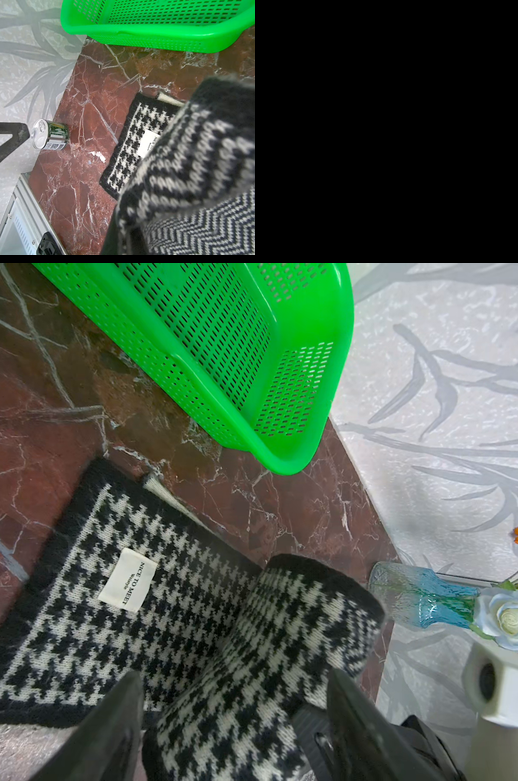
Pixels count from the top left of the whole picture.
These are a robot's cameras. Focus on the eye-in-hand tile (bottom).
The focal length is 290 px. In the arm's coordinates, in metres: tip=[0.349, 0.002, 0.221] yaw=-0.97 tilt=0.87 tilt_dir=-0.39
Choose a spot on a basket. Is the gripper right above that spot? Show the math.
Basket: at (339, 352)
Where the gripper would land: (235, 684)
Gap right in the picture ≈ 0.274 m
Gap up in the picture ≈ 0.228 m
Picture right, in the arm's axes = (cos(yaw), sin(yaw)) = (cos(-0.97), sin(-0.97)) = (0.565, -0.825)
Picture up, in the arm's axes = (-sin(yaw), cos(yaw)) = (0.825, 0.565)
Move = gap right · picture right + gap up · picture up = 0.274 · (0.565, -0.825) + 0.228 · (0.825, 0.565) = (0.343, -0.097) m
Goal = tip + move = (0.349, 0.002) + (0.343, -0.097) = (0.692, -0.095) m
Distance to move = √(0.343² + (-0.097)²) = 0.356 m
Lined up (within 0.02 m)? 0.356 ≥ 0.02, so no
